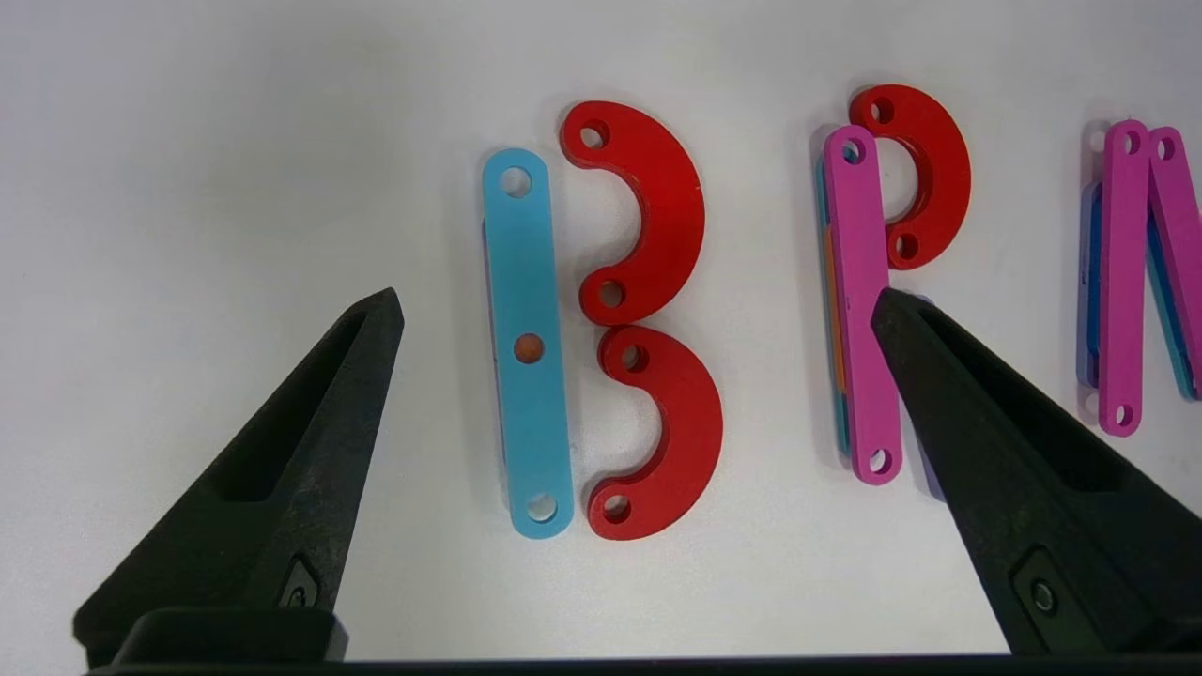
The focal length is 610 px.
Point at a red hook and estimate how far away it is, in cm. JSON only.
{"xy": [912, 120], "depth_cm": 22.4}
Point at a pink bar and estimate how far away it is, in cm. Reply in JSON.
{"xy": [853, 175], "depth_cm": 21.3}
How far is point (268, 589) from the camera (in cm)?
6.7
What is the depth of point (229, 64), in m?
0.17
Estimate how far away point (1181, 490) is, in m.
0.28
